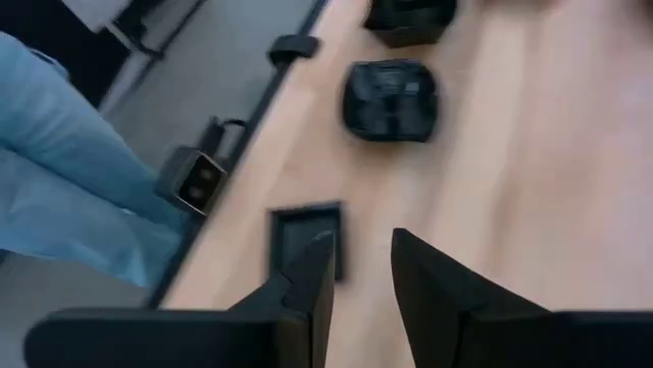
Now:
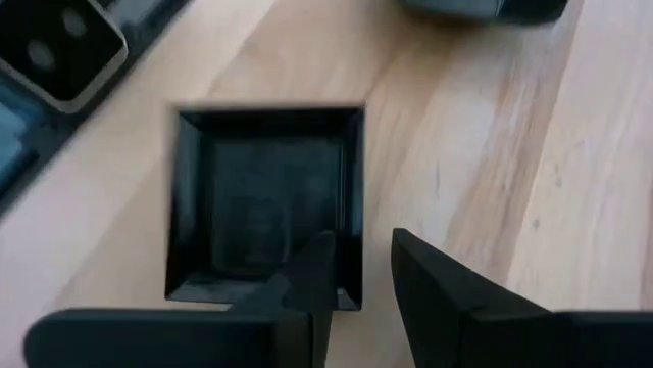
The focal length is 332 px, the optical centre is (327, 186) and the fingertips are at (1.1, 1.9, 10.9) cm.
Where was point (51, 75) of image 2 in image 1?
[197, 199]
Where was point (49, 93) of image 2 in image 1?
[196, 208]
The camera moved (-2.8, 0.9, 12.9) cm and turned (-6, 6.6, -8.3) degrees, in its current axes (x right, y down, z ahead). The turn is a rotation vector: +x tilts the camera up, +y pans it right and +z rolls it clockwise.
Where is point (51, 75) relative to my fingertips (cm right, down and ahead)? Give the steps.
Match in image 1: (197, 199)
Lens distortion: small
With the camera's turn undone = (197, 199) rotated by (6, -6.6, 8.3) degrees = (152, 141)
Shift in x = 152 - 51 = 101 px
Pixels from centre = 152 - 327 = -175 px
Depth = (focal length · move right - pixels from centre · move ahead) / shift = (332 · (-2.8) - (-175) · 12.9) / 101 = (-929.6 - (-2257.5)) / 101 = 1327.9 / 101 = 13.1 cm
Right of the camera ≈ -11.0 cm
Down from the camera ≈ -4.5 cm
From the fingertips = (right, down, depth) - fingertips = (-11.0, -4.5, 13.1) - (1.1, 1.9, 10.9) = (-12.1, -6.4, 2.2) cm
Between the fingers? no
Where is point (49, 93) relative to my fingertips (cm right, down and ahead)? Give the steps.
Match in image 1: (196, 208)
Lens distortion: small
With the camera's turn undone = (196, 208) rotated by (6, -6.6, 8.3) degrees = (150, 150)
Shift in x = 150 - 49 = 101 px
Pixels from centre = 150 - 327 = -177 px
Depth = (focal length · move right - pixels from centre · move ahead) / shift = (332 · (-2.8) - (-177) · 12.9) / 101 = (-929.6 - (-2283.3)) / 101 = 1353.7 / 101 = 13.4 cm
Right of the camera ≈ -11.4 cm
Down from the camera ≈ -3.8 cm
From the fingertips = (right, down, depth) - fingertips = (-11.4, -3.8, 13.4) - (1.1, 1.9, 10.9) = (-12.5, -5.7, 2.5) cm
Between the fingers? no
